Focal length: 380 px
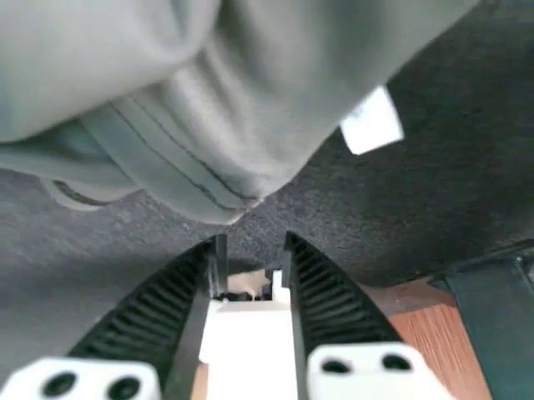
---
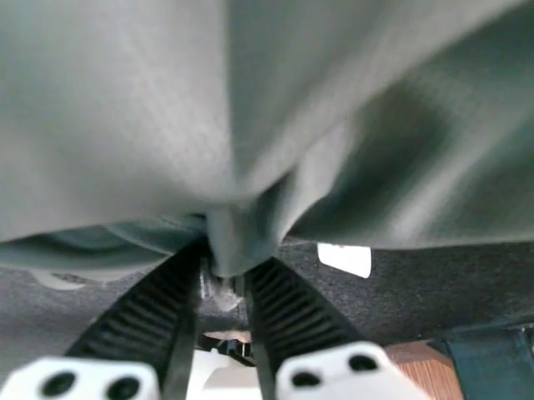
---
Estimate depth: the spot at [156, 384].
0.072m.
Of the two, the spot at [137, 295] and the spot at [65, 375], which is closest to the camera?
The spot at [65, 375].
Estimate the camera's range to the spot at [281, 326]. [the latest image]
0.089m.
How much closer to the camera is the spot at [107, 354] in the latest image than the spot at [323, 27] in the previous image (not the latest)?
0.038m.
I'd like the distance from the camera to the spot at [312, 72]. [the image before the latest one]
0.124m.
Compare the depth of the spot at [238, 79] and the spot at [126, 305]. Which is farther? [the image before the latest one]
The spot at [238, 79].
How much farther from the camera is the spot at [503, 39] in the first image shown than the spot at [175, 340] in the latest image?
0.037m.
